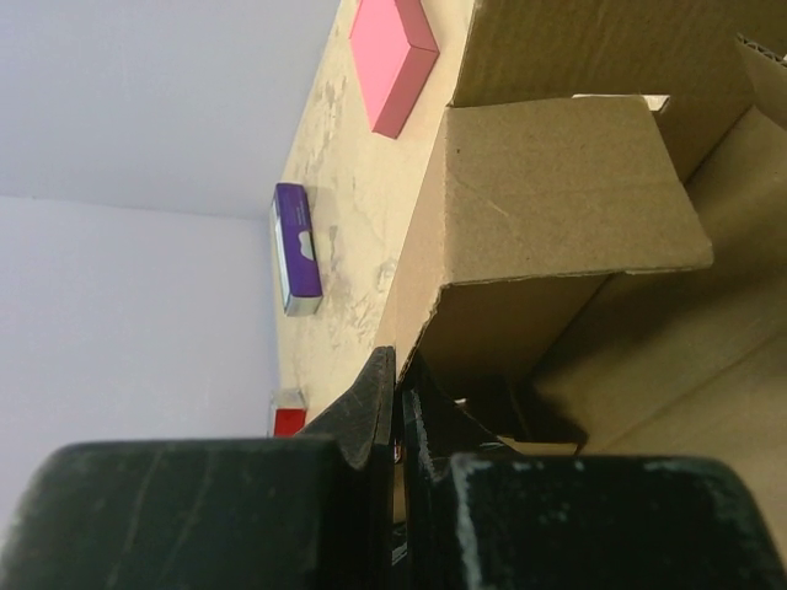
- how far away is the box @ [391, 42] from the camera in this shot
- roughly 36.3 centimetres
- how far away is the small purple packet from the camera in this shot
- roughly 60.9 centimetres
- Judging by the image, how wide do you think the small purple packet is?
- roughly 4.7 centimetres
